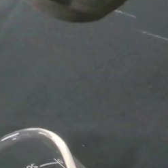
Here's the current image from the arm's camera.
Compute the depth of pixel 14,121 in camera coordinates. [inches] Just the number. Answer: 15.3
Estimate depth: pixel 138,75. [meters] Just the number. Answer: 0.342
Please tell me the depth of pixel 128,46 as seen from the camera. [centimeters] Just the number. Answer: 37.3
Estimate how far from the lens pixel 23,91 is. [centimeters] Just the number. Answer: 41.0
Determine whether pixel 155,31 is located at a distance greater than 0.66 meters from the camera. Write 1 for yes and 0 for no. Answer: 0
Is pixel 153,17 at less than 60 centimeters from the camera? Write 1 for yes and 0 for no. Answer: 1
